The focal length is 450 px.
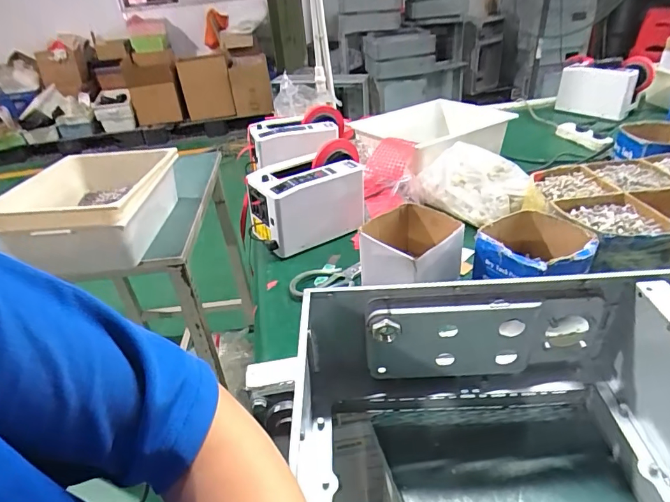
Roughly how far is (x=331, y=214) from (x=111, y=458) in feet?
2.312

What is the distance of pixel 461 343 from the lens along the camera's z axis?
49.9 cm

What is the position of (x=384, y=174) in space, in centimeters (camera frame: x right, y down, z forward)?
(11.6, -17.8, 104.9)

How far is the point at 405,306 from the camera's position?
1.605 feet

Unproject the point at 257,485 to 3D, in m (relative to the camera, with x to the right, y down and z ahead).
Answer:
(-0.041, 0.126, 0.242)

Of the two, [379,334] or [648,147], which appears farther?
[648,147]

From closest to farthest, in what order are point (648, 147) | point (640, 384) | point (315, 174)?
point (640, 384) < point (315, 174) < point (648, 147)

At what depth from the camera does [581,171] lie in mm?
869

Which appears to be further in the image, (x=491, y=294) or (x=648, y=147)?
(x=648, y=147)

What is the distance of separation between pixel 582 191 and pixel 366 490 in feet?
2.166

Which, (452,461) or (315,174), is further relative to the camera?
(315,174)

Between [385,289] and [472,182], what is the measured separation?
1.834ft

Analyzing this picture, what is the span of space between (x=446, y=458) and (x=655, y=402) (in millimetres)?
231

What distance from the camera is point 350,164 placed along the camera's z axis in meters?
0.914

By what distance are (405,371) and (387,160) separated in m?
0.620

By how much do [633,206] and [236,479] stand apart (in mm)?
782

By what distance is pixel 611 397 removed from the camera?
0.519m

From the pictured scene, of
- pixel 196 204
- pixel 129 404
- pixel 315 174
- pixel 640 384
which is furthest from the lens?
pixel 196 204

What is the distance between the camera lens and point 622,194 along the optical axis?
2.584 ft

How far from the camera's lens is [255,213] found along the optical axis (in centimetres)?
91.6

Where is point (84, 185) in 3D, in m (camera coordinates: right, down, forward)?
(-0.642, -0.169, 1.151)

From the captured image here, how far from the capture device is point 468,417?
0.591 meters

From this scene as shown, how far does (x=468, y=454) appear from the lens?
543mm
